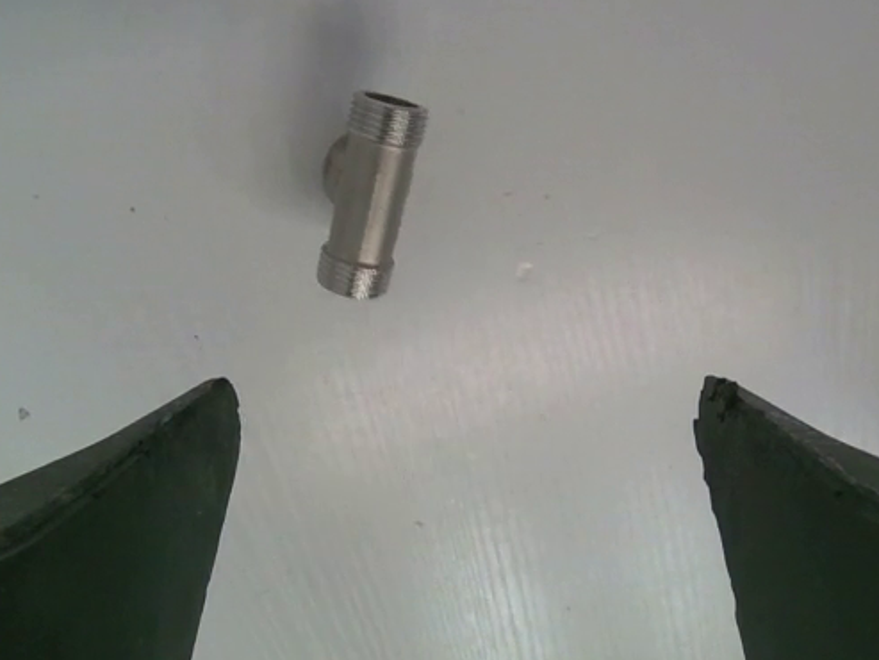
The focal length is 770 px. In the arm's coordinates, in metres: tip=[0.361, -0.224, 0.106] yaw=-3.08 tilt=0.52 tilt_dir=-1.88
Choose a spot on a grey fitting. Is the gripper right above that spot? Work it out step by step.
Grey fitting: pixel (369, 161)
Where the gripper would land: (408, 241)
Gap right in the image ≈ -0.012 m
Gap up in the image ≈ 0.032 m
Image right, in the arm's axes = (cos(yaw), sin(yaw)) = (cos(-3.08), sin(-3.08)) = (-0.998, -0.062)
Image up, in the arm's axes = (-sin(yaw), cos(yaw)) = (0.062, -0.998)
Move = gap right × image right + gap up × image up = -0.012 × (-0.998, -0.062) + 0.032 × (0.062, -0.998) = (0.014, -0.031) m
Goal = tip + move = (0.361, -0.224) + (0.014, -0.031) = (0.375, -0.255) m
Distance to move = √(0.014² + (-0.031)²) = 0.034 m
Lined up (within 0.02 m)? 0.034 ≥ 0.02, so no
